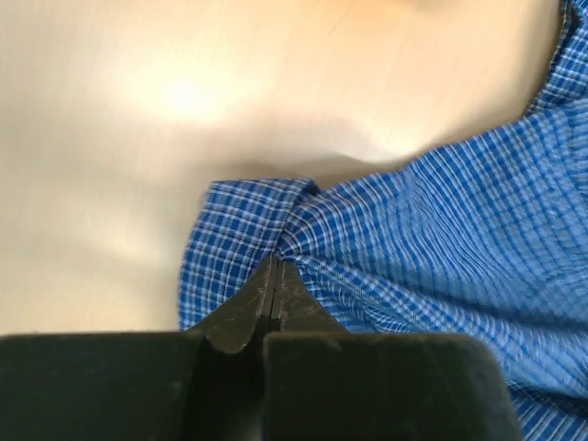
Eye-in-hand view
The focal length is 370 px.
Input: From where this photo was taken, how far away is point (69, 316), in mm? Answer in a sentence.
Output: The distance between the lens and point (69, 316) is 211 mm.
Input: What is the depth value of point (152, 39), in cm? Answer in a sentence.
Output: The range from the camera to point (152, 39) is 19.0 cm.
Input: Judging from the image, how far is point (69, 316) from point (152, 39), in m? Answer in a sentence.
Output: In the real scene, point (69, 316) and point (152, 39) are separated by 0.159 m, point to point.
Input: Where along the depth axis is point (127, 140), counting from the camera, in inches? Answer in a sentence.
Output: From where the picture was taken, point (127, 140) is about 7.8 in away.
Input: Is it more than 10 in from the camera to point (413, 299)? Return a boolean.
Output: False
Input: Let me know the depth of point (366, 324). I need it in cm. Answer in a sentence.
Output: Looking through the camera, point (366, 324) is about 21.5 cm away.
